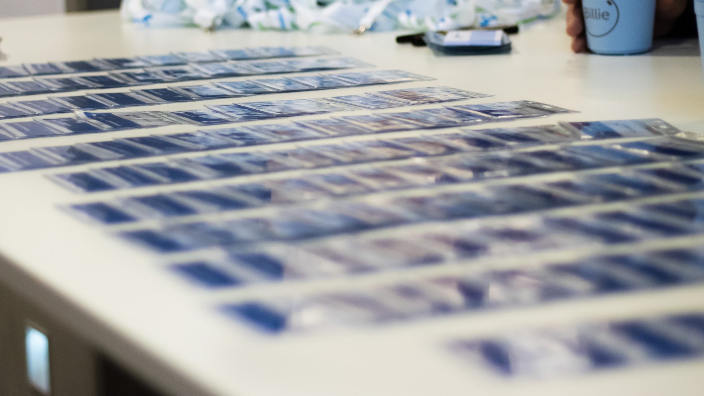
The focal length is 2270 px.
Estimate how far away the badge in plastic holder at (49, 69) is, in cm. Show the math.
Endpoints: (24, 68), (66, 66)
Physical size ≈ 4.4 cm
Size in the image = √((66 - 24)² + (68 - 66)²) = 42 px
Distance = focal length × physical size / size in the image = 2270 × 4.4 / 42 = 237.8 cm
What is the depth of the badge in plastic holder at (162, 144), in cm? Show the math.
Endpoints: (130, 140), (192, 135)
Physical size ≈ 5.6 cm
Size in the image = √((192 - 130)² + (140 - 135)²) = 62 px
Distance = focal length × physical size / size in the image = 2270 × 5.6 / 62 = 205.0 cm
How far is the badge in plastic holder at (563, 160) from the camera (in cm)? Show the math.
Endpoints: (525, 164), (601, 155)
Physical size ≈ 6.7 cm
Size in the image = √((601 - 525)² + (164 - 155)²) = 77 px
Distance = focal length × physical size / size in the image = 2270 × 6.7 / 77 = 197.5 cm
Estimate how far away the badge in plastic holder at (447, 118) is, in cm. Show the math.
Endpoints: (393, 114), (489, 119)
Physical size ≈ 8.9 cm
Size in the image = √((489 - 393)² + (119 - 114)²) = 96 px
Distance = focal length × physical size / size in the image = 2270 × 8.9 / 96 = 210.4 cm
